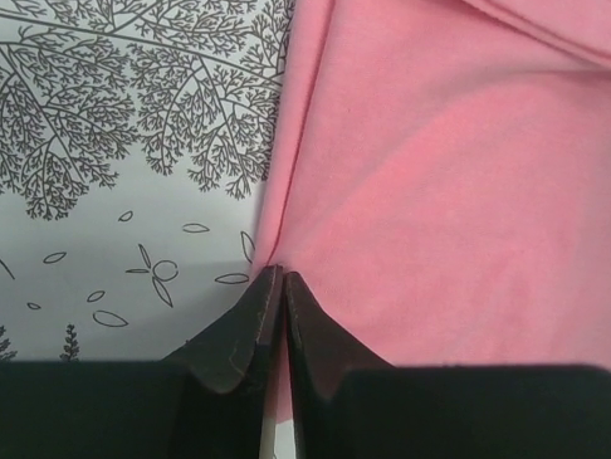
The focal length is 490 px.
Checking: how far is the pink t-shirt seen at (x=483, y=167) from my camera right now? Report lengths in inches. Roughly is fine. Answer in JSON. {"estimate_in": 6}
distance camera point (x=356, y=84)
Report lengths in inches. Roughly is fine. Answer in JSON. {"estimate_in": 5}
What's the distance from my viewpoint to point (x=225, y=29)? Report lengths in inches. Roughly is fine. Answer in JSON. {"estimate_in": 5}
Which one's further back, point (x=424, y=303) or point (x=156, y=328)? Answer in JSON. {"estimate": "point (x=424, y=303)"}
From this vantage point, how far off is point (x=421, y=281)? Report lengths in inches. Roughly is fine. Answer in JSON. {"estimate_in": 7}
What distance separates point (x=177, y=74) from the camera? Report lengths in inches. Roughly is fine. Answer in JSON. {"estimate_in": 5}
